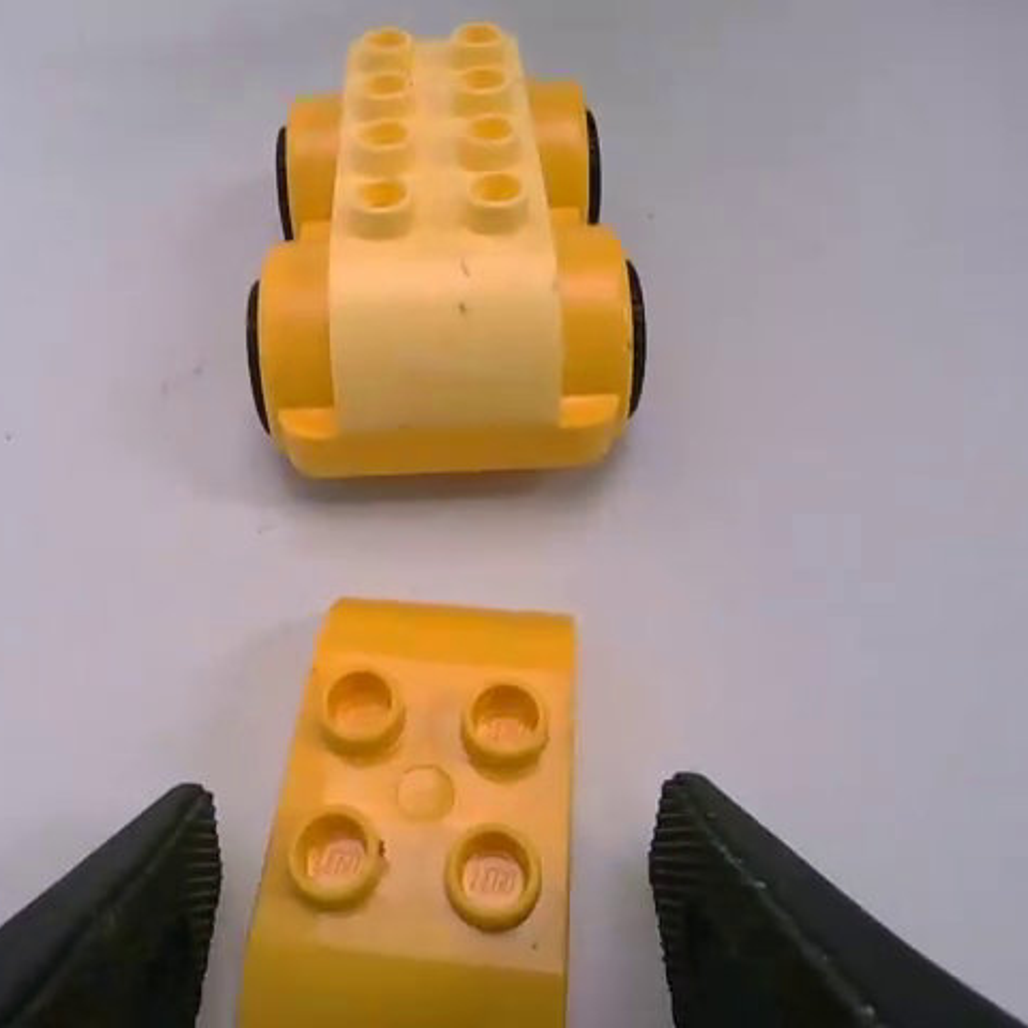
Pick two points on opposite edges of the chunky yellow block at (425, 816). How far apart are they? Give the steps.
True span ≈ 3.0 cm
Edge pixels: (278, 813), (569, 820)
Span in pixels = √((569 − 278)² + (820 − 813)²) = 291 px
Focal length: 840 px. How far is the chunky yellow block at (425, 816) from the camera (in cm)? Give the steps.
Depth = focal length × true span ÷ span in pixels = 840 × 3.0 ÷ 291 = 8.7 cm
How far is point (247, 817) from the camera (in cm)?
11.0
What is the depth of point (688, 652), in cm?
12.1
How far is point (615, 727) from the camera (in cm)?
11.5
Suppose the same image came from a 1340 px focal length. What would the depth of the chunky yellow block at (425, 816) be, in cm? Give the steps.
Depth = focal length × true span ÷ span in pixels = 1340 × 3.0 ÷ 291 = 13.8 cm
